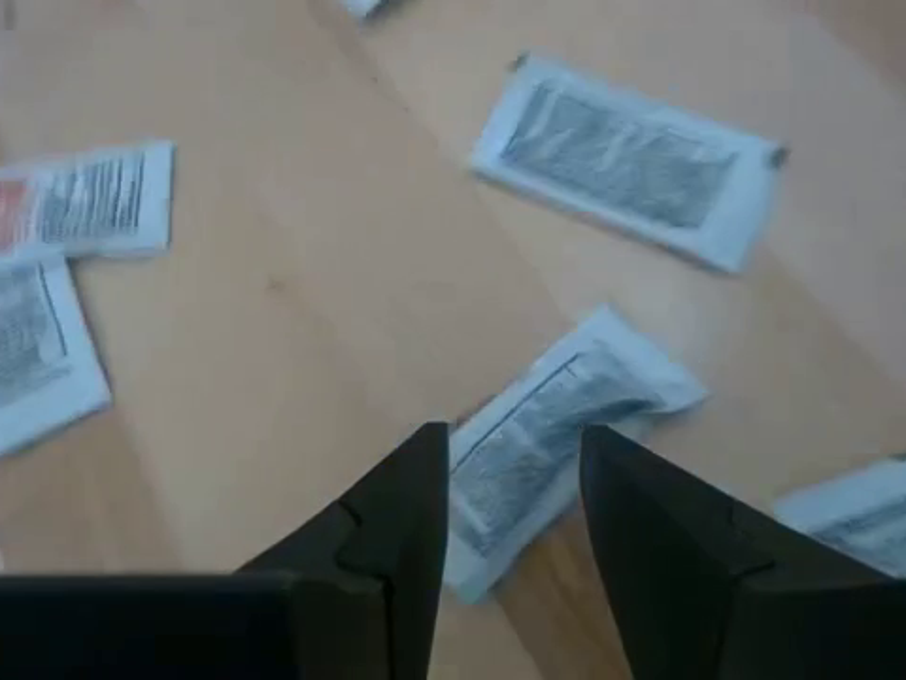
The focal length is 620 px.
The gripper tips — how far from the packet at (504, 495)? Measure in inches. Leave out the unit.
0.7

